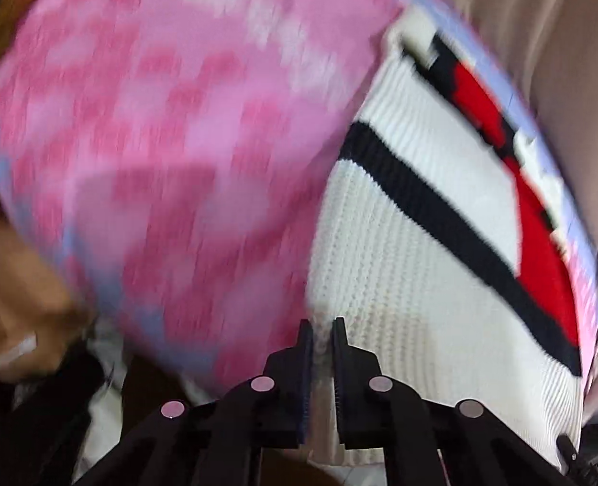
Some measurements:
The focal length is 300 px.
What's the depth of point (425, 184) in this frame?
About 185 millimetres from the camera.

Tell me if point (502, 174) is farther away than point (405, 229). Reply YES or NO.
YES

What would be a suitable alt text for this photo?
A black gripper holds the edge of a white knit garment with black and red bands on a pink patterned cloth.

From the camera, how far is the white knit sweater at pixel (418, 247)?
About 161 millimetres from the camera.

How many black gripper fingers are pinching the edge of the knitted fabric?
two

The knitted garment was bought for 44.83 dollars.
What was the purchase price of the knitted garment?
44.83 dollars

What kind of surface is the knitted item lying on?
a pink patterned cloth

